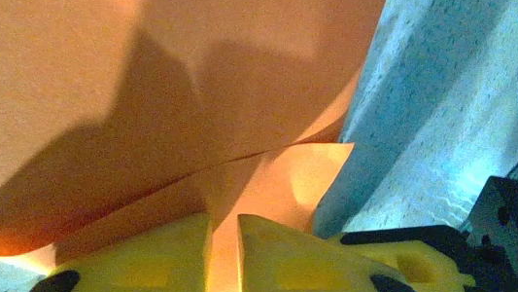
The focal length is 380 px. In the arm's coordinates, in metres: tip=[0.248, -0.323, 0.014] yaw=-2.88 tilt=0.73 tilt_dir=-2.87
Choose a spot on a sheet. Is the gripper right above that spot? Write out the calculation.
Sheet: pixel (199, 8)
Where the gripper would land: (215, 227)
Gap right in the image ≈ -0.004 m
Gap up in the image ≈ 0.056 m
Image right, in the arm's axes = (cos(yaw), sin(yaw)) = (cos(-2.88), sin(-2.88)) = (-0.966, -0.259)
Image up, in the arm's axes = (-sin(yaw), cos(yaw)) = (0.259, -0.966)
Move = gap right * image right + gap up * image up = -0.004 * (-0.966, -0.259) + 0.056 * (0.259, -0.966) = (0.018, -0.053) m
Target = tip + move = (0.248, -0.323) + (0.018, -0.053) = (0.266, -0.376) m
Length of the move = sqrt(0.018^2 + (-0.053)^2) = 0.056 m
Lined up (within 0.02 m)? 0.056 >= 0.02, so no
